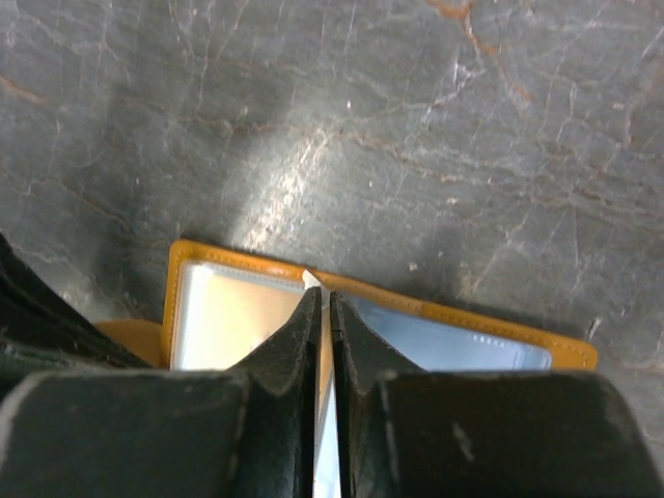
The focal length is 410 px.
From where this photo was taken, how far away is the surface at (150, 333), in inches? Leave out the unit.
6.8
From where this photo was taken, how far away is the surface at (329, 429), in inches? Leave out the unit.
6.2
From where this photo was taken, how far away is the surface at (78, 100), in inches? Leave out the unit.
6.6
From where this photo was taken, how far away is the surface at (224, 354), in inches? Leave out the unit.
6.4
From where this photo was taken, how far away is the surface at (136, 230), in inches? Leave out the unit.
6.7
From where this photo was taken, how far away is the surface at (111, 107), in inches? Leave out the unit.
6.5
